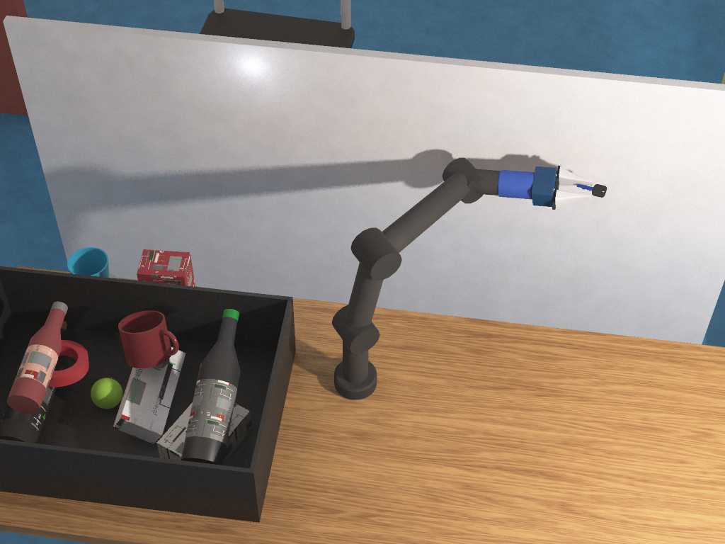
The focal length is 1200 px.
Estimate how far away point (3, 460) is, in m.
2.14
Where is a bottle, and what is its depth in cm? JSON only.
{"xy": [38, 363], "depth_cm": 220.2}
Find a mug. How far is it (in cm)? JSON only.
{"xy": [146, 339], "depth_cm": 224.6}
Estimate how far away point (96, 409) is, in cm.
234.8
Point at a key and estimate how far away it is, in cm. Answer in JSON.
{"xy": [595, 190], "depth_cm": 236.1}
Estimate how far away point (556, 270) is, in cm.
272.0
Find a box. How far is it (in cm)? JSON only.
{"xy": [149, 399], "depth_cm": 229.2}
